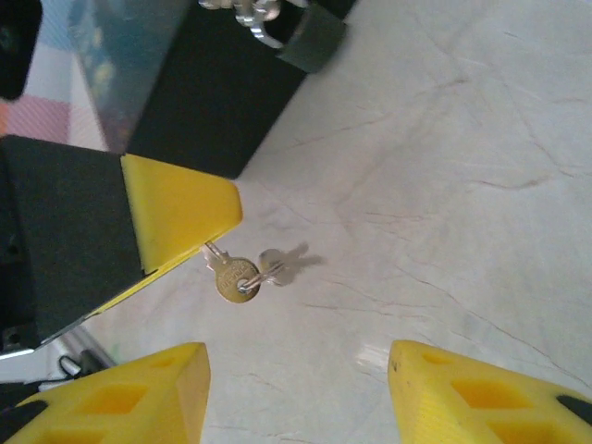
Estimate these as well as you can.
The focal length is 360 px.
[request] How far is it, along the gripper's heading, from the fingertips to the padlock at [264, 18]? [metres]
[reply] Something like 0.131 metres.
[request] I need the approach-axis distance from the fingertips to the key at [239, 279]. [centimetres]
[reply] Close to 3.9 centimetres.
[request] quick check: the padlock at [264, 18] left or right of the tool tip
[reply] The padlock at [264, 18]? left.
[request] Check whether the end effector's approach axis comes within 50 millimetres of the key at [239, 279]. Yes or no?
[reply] Yes.
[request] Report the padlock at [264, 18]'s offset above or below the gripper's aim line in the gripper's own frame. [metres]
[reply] It's 0.084 metres up in the gripper's frame.
